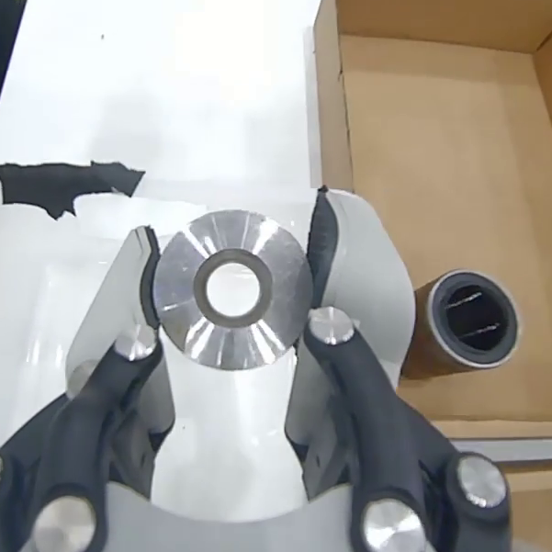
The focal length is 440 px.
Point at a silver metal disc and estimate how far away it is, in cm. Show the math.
Location: (265, 316)
Edge pixels: (232, 210), (232, 369)
Size in pixels = 369 − 210 = 159 px
True size ≈ 4.0 cm
Depth = focal length × true size / size in pixels = 440 × 4.0 / 159 = 11.1 cm
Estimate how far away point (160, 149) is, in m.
0.321
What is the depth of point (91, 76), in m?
0.340
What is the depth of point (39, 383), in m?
0.254
